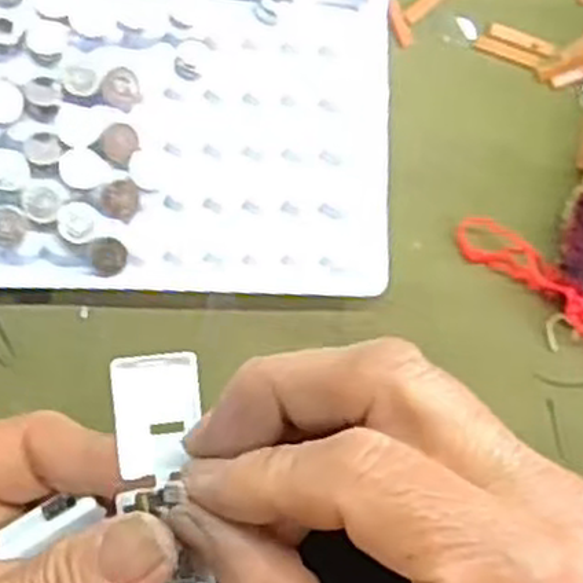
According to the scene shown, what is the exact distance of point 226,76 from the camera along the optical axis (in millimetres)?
308

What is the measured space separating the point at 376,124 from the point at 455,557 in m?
0.164

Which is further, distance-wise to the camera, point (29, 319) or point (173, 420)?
point (29, 319)

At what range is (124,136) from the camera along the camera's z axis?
289mm

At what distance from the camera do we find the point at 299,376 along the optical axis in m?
0.207

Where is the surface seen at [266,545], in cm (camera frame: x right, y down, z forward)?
(-0.5, 5.2, 20.4)

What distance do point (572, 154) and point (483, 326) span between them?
6.3 centimetres

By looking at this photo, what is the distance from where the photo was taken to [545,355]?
319 mm

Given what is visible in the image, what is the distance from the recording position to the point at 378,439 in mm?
189

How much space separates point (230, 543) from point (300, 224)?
12.5 cm

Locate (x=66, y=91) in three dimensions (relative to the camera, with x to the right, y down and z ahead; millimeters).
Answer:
(-63, -55, 292)

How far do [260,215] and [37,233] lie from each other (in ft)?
0.213

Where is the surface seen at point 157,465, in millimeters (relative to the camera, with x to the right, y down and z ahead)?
(-30, 39, 224)

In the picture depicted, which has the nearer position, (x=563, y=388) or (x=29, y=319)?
(x=29, y=319)

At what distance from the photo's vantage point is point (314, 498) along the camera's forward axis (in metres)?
0.187

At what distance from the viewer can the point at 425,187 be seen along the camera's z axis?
1.050 ft

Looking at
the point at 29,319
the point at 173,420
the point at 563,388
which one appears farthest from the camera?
the point at 563,388

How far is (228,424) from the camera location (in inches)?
8.36

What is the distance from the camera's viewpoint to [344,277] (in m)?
0.304

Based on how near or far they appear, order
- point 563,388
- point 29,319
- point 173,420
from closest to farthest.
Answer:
point 173,420 → point 29,319 → point 563,388

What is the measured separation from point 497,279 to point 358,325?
47 mm

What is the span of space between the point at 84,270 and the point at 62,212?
0.017 m
